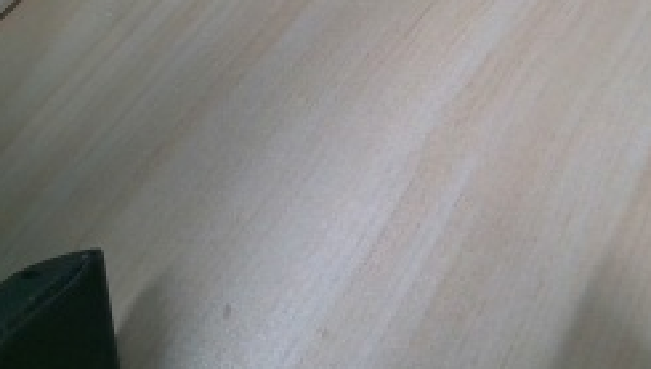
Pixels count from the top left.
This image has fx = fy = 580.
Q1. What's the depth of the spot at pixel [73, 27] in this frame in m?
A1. 0.137 m.

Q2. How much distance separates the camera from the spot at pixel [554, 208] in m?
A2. 0.111 m.

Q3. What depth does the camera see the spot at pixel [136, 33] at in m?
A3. 0.136 m.

